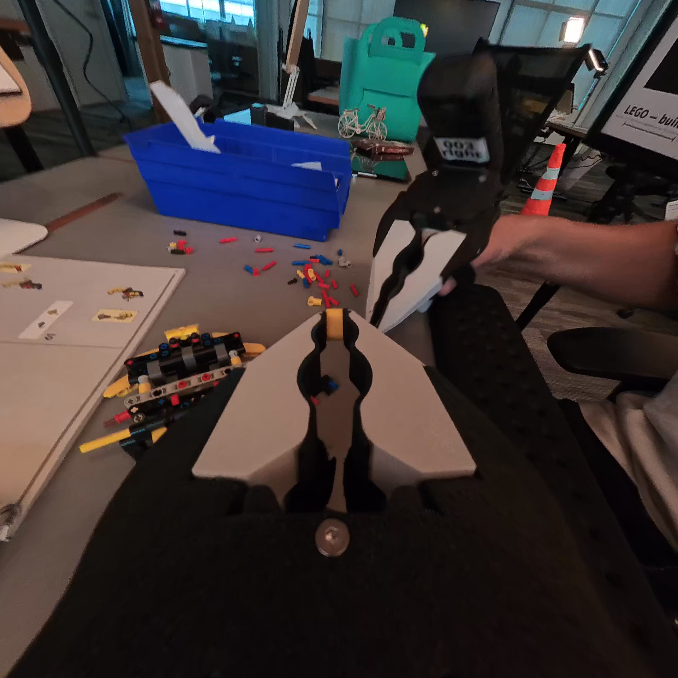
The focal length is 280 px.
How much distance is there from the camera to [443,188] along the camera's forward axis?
240mm

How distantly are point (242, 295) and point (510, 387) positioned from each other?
290mm

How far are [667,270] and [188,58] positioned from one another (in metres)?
5.550

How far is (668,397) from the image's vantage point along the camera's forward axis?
289 millimetres

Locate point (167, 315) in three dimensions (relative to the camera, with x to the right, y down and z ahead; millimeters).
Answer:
(-176, -24, 292)

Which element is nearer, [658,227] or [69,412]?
[69,412]

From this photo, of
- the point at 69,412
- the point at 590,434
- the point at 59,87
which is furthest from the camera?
the point at 59,87

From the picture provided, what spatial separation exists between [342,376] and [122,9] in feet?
21.842

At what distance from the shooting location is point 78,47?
3.536m

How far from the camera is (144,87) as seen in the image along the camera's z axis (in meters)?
4.370

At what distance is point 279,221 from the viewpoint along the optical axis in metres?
0.429

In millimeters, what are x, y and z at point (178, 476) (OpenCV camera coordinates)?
(-35, 30, 63)

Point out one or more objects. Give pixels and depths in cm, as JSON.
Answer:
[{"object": "black perforated chair", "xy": [495, 367], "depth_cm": 26.7}, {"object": "blue bin", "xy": [242, 183], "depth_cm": 39.0}, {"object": "open instruction booklet", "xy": [55, 330], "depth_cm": 25.7}]

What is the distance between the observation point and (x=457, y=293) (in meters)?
0.352

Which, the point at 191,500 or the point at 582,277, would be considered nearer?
the point at 191,500

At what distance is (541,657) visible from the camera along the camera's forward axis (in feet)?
0.124

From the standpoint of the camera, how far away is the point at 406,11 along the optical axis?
4.676 m

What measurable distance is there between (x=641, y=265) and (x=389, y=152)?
0.861 metres
